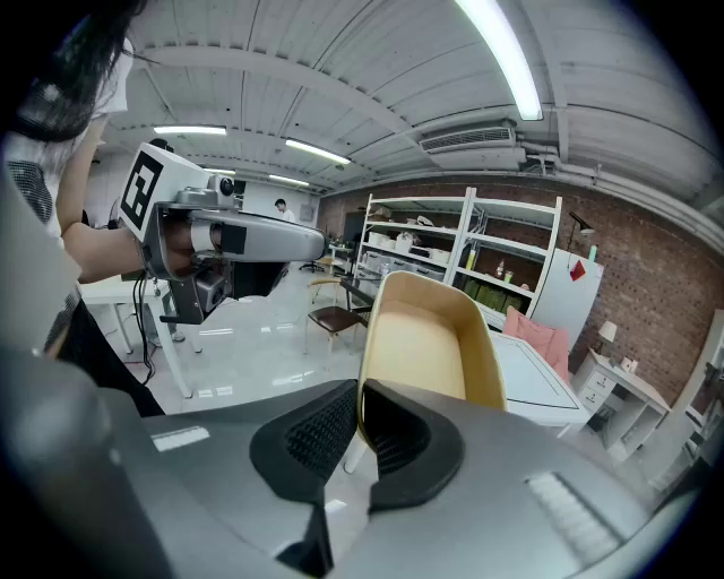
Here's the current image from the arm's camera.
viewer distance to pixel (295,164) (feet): 14
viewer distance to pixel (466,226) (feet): 6
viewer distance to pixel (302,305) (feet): 9
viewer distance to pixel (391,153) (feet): 10
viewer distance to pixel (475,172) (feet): 7
